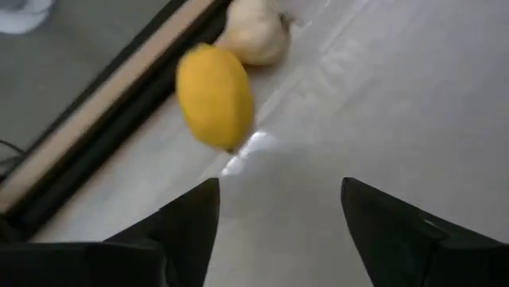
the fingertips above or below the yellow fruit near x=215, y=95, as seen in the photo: below
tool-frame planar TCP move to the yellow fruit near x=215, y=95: left by 3.5 cm, up by 3.2 cm
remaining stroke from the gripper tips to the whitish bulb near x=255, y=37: 7.5 cm
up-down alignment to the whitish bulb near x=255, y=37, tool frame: up by 6.4 cm
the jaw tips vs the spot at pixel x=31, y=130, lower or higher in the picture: lower
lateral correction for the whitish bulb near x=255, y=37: left by 1.1 cm
